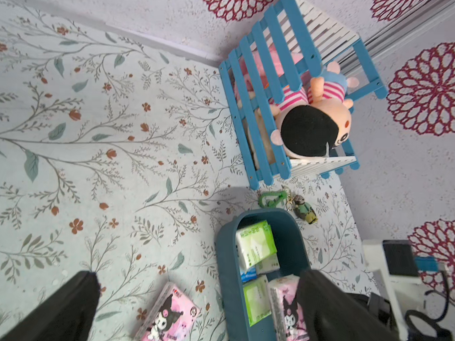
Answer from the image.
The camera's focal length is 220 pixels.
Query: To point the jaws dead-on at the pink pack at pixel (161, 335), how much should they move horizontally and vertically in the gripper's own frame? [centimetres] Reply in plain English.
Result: The in-plane displacement from the gripper axis to the pink pack at pixel (161, 335) amounts to 5.2 centimetres left and 21.9 centimetres down.
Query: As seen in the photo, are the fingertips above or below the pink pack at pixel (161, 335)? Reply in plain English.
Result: The fingertips appear above the pink pack at pixel (161, 335) in the photo.
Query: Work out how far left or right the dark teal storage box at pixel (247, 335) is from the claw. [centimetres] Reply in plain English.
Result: The lateral move that lines the hand up with the dark teal storage box at pixel (247, 335) is 5.9 centimetres right.
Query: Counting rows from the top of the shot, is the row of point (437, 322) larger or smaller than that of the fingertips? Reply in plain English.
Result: The row number is larger for point (437, 322).
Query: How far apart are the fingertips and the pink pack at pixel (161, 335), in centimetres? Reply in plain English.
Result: The pink pack at pixel (161, 335) sits 24.2 centimetres from the gripper's fingertips.
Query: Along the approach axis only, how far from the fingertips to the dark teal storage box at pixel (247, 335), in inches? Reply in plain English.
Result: For the fingertips to be even with the dark teal storage box at pixel (247, 335), the arm must advance 4.0 inches.
